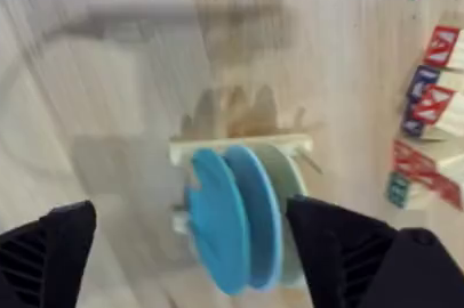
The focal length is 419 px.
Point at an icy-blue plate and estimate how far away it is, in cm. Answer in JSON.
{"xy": [256, 215], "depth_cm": 28.4}
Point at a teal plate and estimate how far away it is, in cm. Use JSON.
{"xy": [217, 220], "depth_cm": 32.0}
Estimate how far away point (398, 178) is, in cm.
40.4
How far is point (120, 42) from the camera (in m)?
0.325
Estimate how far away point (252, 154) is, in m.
0.294
